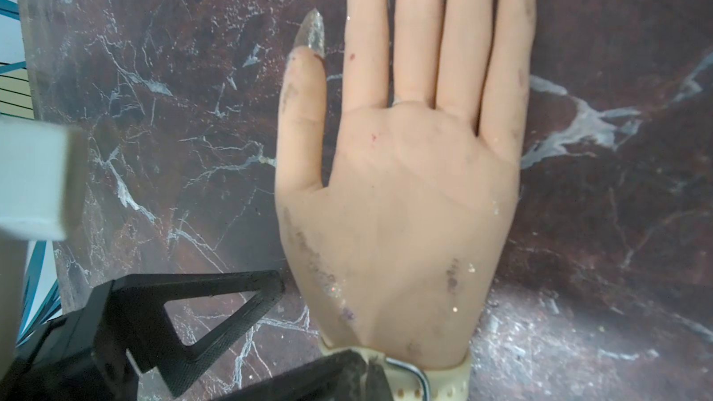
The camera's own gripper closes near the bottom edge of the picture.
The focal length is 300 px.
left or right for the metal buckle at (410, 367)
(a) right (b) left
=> a
